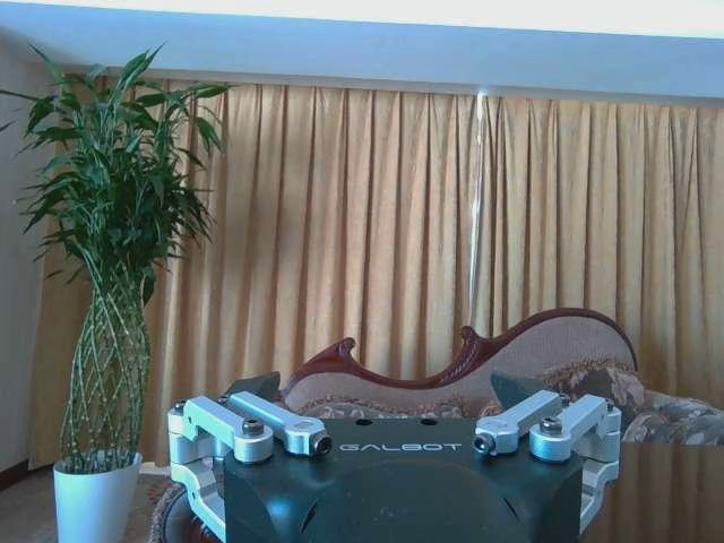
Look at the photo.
- At what distance from the camera does point (310,386) appear? No need to be exact.
- 2.0 meters
- Work out how far point (290,31) is from the camera's viewpoint. No need to be exact.
- 2.0 meters
- How far away does point (217,108) sit from the point where this was shot? No need to be exact.
- 2.7 meters
- Is it the case that point (328,358) lies farther from the camera than point (246,126)?
- no
- What distance is point (265,336) from the camera at? No need to be exact.
- 2.6 meters
- Give an estimate of the distance between point (246,126) and point (328,358). No need to be exact.
- 1.5 meters
- What's the distance from my viewpoint to point (208,51)? No need to be exact.
- 2.2 meters
